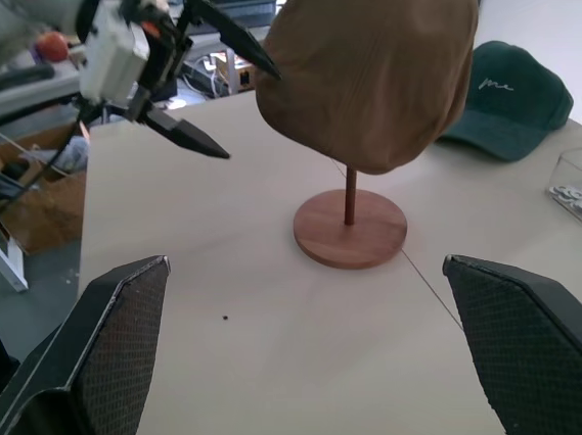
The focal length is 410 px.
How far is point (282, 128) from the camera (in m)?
0.367
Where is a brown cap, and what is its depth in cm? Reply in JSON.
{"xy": [375, 69], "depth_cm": 31.8}
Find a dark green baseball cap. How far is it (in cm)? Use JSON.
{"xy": [517, 101], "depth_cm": 62.8}
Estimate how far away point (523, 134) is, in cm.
62.1
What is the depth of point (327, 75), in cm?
33.1
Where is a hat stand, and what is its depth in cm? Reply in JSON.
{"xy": [362, 239], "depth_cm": 48.4}
